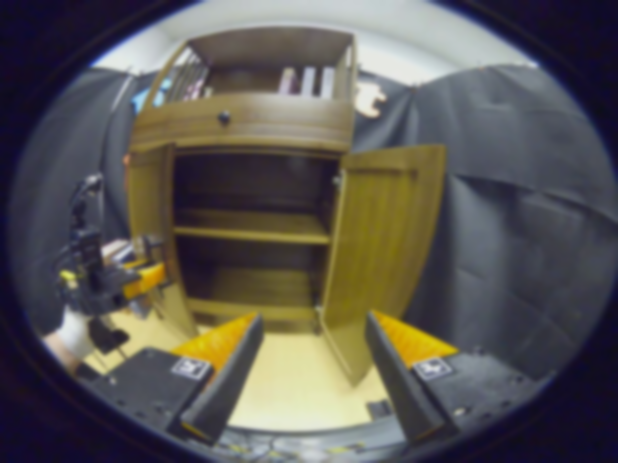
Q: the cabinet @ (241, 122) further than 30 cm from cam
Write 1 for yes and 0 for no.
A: 1
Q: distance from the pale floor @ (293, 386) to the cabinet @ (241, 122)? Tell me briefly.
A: Just about 72.5 cm.
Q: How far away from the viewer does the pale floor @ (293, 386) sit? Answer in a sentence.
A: The pale floor @ (293, 386) sits about 38.1 cm away.
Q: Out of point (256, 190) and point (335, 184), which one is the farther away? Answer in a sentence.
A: I think point (256, 190).
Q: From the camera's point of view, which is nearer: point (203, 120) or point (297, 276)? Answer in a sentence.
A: It's point (203, 120).
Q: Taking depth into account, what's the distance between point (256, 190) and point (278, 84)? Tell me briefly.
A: Straight line: 55.0 cm.
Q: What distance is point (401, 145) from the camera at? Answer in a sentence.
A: It's 98.8 cm away.
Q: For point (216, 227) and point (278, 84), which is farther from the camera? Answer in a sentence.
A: Point (278, 84) lies farther out.
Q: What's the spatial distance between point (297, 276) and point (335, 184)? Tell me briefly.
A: Just about 52.3 cm.
